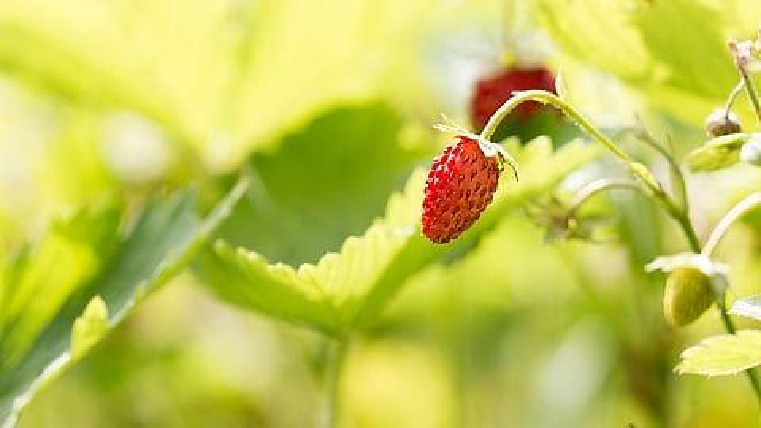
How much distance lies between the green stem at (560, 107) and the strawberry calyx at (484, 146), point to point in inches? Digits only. 0.5
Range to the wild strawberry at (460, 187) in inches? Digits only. 11.6
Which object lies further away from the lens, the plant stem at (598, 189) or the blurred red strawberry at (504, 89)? blurred red strawberry
